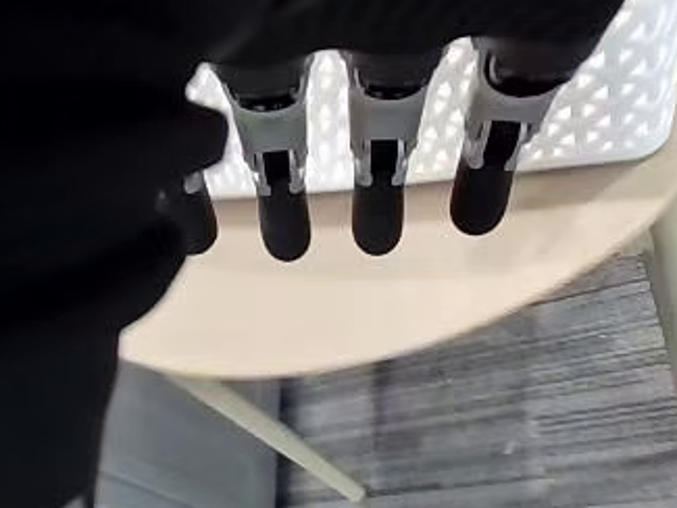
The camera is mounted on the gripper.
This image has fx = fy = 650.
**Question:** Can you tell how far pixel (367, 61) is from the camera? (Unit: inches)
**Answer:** It's about 5.0 in away.

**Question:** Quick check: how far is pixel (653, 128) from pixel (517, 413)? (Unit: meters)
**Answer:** approx 0.429 m

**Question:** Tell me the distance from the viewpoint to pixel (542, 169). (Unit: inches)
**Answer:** Looks like 12.6 in.

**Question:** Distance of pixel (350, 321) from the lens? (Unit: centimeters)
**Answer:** Its depth is about 34.7 cm.

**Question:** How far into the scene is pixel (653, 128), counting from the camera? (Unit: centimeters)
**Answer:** Depth: 29.1 cm.

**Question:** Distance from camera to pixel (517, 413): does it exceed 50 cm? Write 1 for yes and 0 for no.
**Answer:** 1

